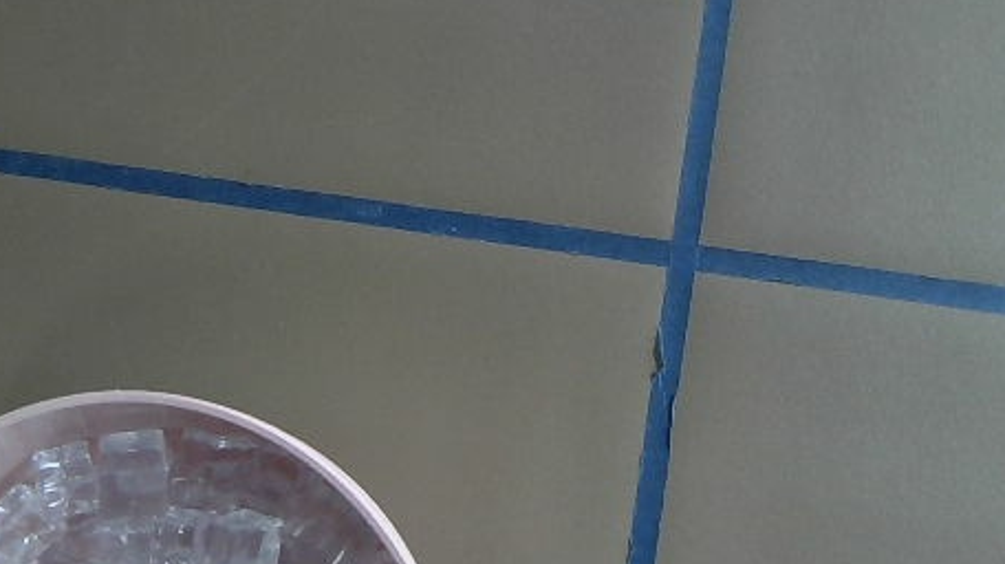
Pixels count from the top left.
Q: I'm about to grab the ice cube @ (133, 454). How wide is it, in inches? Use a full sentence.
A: The estimated width of the ice cube @ (133, 454) is 0.9 inches.
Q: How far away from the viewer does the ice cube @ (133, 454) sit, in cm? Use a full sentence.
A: Relative to the camera, the ice cube @ (133, 454) sits at a depth of 35.0 centimeters.
